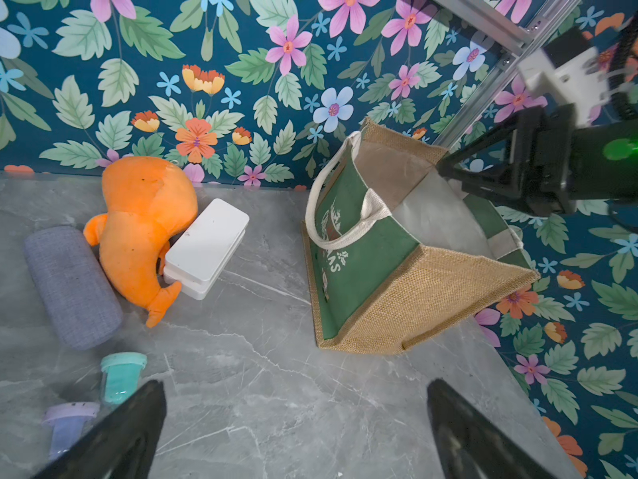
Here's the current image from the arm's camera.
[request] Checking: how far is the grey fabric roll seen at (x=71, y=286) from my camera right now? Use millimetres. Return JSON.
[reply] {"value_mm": 280}
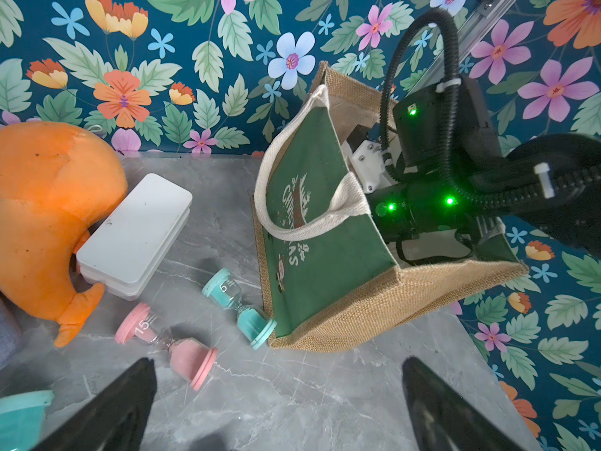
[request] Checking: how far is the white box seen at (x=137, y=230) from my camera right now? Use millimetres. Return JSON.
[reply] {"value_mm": 282}
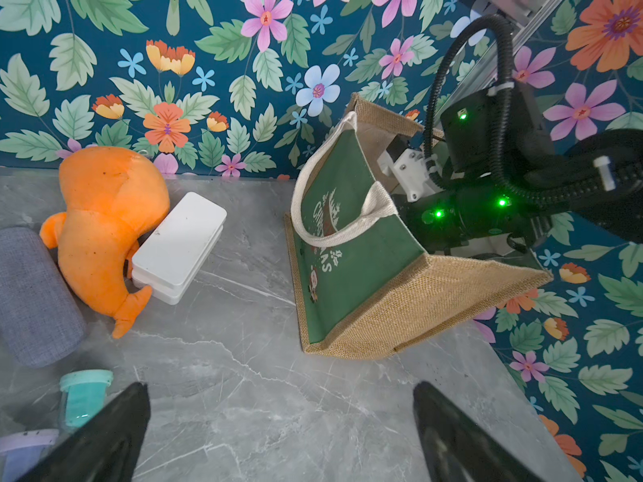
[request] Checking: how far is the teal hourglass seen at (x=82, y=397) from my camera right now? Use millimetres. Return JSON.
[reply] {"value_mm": 225}
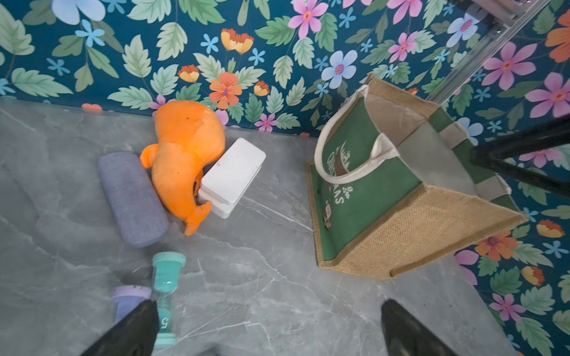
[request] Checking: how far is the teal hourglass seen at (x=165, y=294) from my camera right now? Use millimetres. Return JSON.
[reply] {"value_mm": 290}
